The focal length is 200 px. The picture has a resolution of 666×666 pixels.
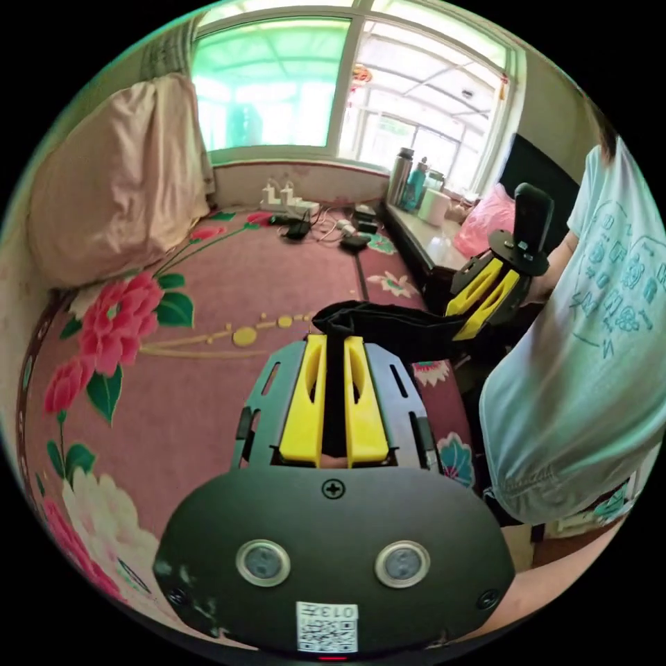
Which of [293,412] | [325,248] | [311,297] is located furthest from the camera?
[325,248]

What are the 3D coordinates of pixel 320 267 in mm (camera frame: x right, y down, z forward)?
(-39, -189, 498)

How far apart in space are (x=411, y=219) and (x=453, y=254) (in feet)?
0.825

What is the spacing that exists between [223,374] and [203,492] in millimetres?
296

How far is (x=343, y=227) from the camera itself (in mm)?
634

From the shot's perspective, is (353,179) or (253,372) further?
(353,179)

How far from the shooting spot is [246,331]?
13.88 inches

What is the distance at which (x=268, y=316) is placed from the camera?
0.379 meters

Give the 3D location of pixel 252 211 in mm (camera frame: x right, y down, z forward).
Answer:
(-358, -547, 692)

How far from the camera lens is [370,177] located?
0.703 m

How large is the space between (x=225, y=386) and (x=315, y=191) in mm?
878

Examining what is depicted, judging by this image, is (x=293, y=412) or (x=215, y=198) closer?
(x=293, y=412)

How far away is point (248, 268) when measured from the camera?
0.462m

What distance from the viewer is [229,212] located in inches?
26.71

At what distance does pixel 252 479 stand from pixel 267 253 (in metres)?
0.569

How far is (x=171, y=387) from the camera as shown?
26.4cm

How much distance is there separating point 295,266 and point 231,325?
232 millimetres

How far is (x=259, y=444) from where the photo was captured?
6.2 centimetres

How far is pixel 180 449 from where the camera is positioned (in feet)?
0.691

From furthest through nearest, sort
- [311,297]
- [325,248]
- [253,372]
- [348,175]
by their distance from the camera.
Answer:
[348,175], [325,248], [311,297], [253,372]

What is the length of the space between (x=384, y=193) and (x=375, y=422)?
102.4 cm

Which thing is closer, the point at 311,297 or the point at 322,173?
the point at 311,297

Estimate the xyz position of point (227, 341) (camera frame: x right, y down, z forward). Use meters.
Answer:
(-0.203, 0.005, 0.334)
